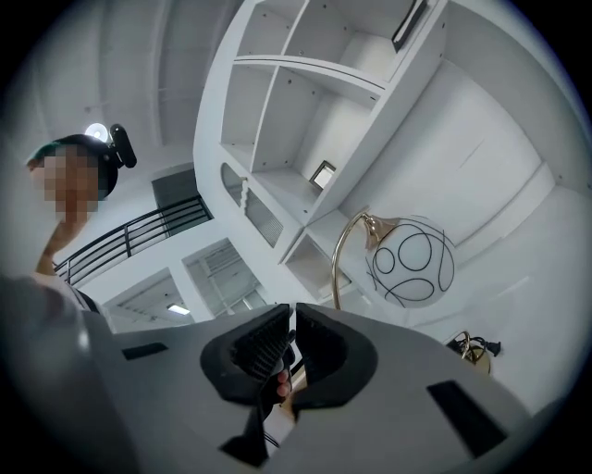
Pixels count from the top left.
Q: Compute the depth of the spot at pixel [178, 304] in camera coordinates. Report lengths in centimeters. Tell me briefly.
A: Close to 232 centimetres.
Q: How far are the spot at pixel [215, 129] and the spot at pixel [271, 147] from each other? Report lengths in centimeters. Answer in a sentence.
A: They're about 112 centimetres apart.
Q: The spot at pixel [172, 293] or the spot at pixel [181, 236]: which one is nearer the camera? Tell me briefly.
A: Going with the spot at pixel [181, 236].
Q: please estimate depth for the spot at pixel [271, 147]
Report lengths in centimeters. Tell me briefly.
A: Around 50 centimetres.
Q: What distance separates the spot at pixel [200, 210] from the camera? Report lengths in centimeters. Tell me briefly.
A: About 242 centimetres from the camera.
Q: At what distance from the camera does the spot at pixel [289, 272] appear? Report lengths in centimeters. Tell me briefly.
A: Roughly 64 centimetres.
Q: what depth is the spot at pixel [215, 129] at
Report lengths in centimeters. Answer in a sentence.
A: It's 106 centimetres away.
